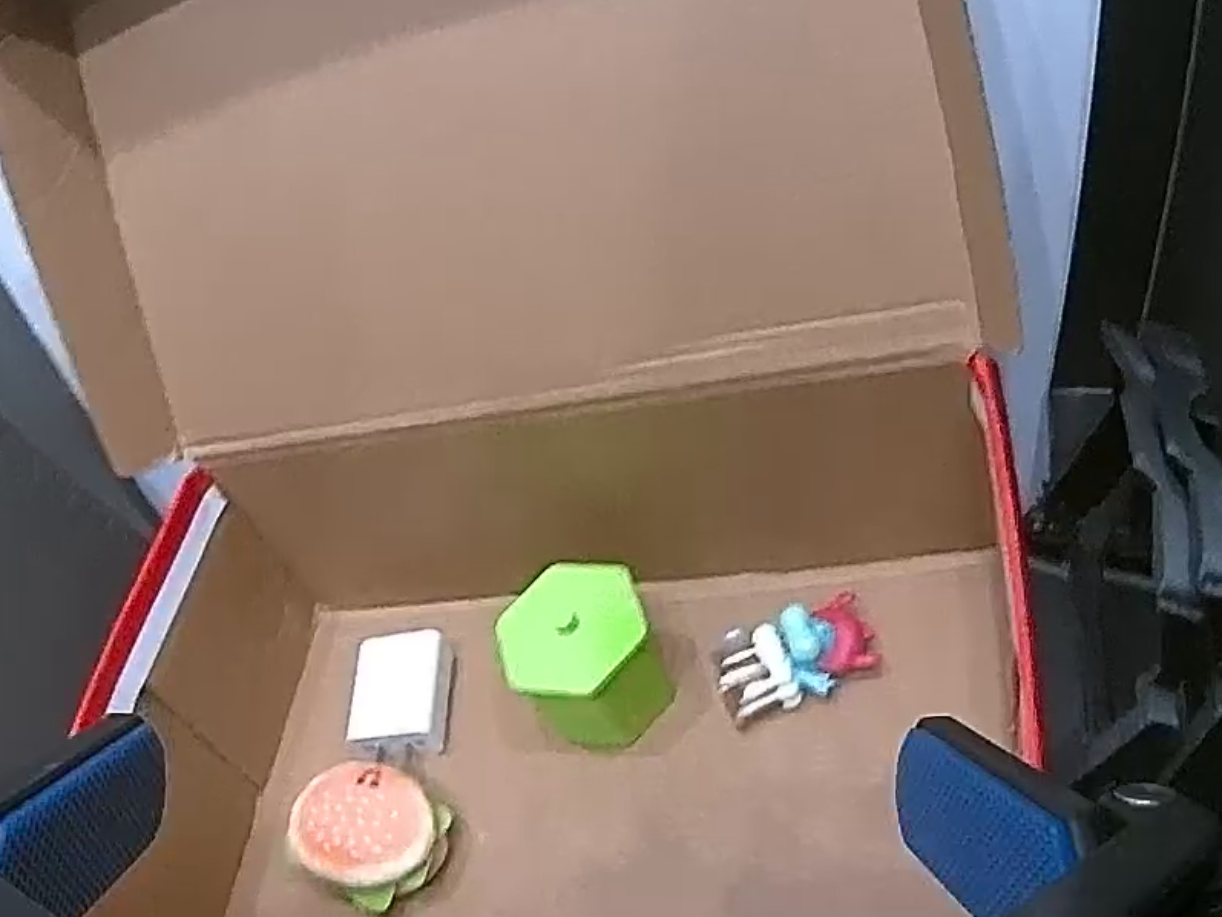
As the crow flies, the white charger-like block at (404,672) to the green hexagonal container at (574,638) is 8.8 centimeters.
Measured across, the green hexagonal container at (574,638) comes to 5.0 centimeters.
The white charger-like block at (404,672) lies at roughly 44.0 centimeters from the camera.
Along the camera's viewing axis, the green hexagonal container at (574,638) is 38.5 centimeters out.
